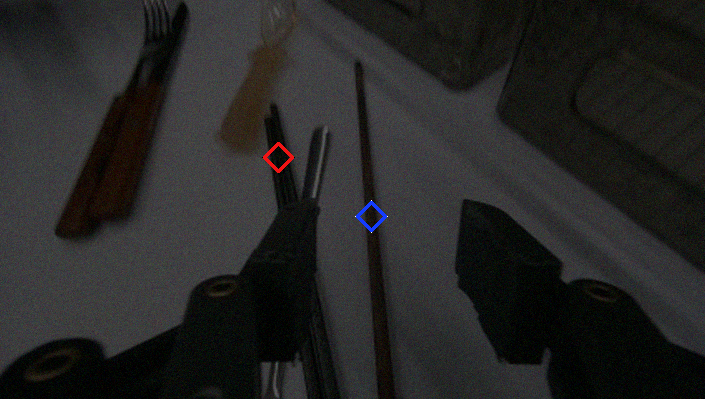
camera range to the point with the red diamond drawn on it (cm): 19.3
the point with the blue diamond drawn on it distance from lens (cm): 17.0
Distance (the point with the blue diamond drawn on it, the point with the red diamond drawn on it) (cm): 6.2
